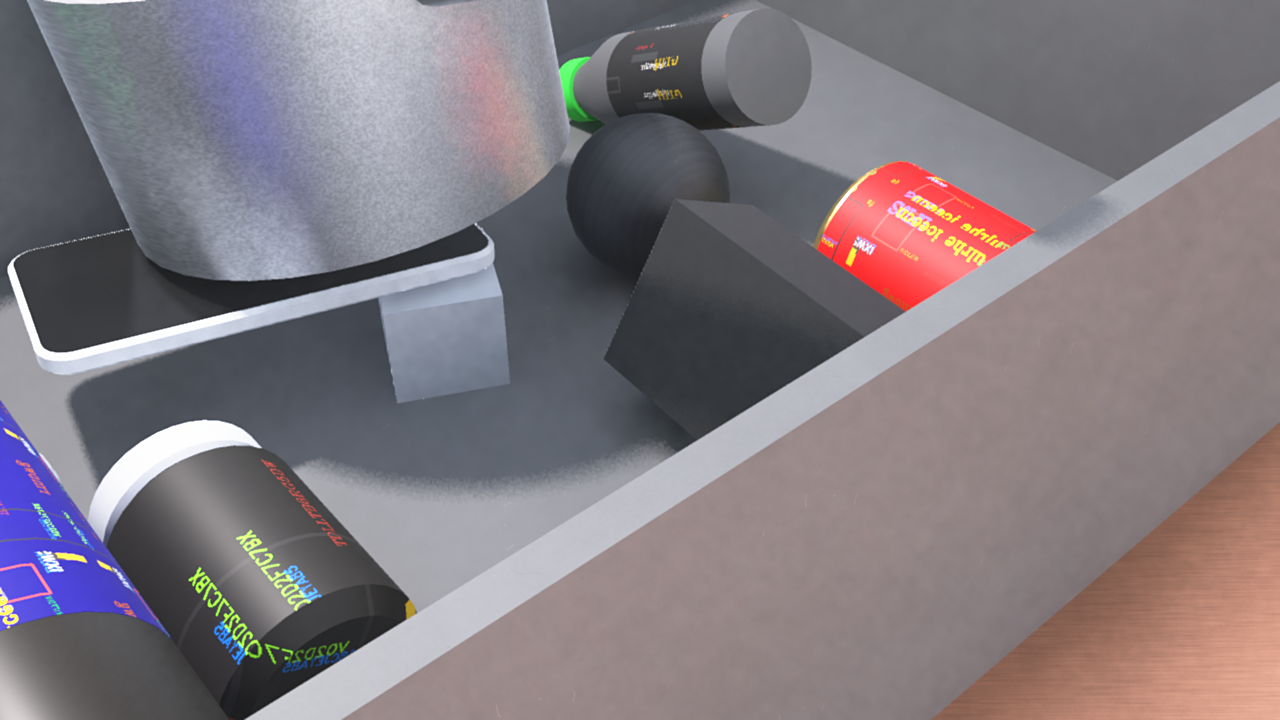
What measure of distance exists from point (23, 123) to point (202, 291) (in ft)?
0.46

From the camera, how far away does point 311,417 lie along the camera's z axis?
0.49 meters

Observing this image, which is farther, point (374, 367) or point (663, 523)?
point (374, 367)

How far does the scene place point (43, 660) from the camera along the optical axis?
0.855 feet

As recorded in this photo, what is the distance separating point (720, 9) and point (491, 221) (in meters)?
0.23

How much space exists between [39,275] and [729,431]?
312 millimetres

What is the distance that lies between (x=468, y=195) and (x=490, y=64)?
43mm

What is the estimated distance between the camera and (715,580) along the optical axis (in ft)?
0.86

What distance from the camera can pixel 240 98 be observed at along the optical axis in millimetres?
399

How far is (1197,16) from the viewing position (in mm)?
547

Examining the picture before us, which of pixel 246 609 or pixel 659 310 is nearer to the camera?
pixel 246 609

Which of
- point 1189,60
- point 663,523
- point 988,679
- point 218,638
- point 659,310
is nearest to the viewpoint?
point 663,523

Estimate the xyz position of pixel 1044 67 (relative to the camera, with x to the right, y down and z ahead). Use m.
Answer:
(0.187, -0.135, 0.617)

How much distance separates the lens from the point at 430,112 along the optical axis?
16.50 inches

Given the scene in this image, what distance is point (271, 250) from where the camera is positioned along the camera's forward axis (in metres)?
0.43

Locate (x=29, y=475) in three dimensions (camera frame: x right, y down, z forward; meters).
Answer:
(-0.144, 0.027, 0.316)

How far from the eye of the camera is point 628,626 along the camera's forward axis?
247 mm
